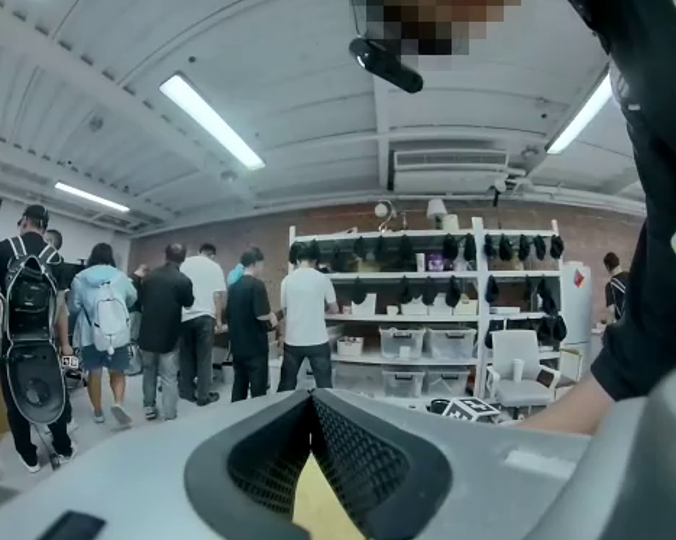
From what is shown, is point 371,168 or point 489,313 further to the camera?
point 371,168

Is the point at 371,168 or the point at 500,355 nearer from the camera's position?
the point at 500,355

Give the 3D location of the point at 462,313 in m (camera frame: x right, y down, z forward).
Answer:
(1.239, 0.417, 2.033)

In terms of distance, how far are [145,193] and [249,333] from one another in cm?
324.9

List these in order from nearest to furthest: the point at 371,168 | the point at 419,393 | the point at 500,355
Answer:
the point at 500,355 < the point at 419,393 < the point at 371,168

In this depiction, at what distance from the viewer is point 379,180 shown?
109.97 inches

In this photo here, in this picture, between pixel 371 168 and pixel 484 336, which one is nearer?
pixel 484 336

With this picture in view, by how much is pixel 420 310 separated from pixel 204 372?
2.283m

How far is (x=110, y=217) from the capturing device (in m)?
3.202

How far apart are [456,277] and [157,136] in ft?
11.015

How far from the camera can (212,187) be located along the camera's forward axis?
3068 millimetres

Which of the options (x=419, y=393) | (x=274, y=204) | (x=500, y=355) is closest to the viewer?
(x=500, y=355)

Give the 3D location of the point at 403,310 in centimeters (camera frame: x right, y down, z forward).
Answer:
(66.7, 40.8, 218.9)

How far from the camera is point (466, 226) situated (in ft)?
9.006

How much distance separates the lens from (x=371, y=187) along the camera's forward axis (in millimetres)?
3145

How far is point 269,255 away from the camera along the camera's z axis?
3224mm

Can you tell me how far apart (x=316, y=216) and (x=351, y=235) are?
3.425 feet

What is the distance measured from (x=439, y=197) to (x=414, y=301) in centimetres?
156.1

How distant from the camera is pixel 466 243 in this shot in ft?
6.787

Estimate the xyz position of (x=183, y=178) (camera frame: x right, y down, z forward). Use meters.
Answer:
(-2.084, -1.289, 2.462)

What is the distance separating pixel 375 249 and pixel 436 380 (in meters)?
1.488

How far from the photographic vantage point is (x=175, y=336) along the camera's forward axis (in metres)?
1.469

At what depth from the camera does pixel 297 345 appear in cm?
180.1
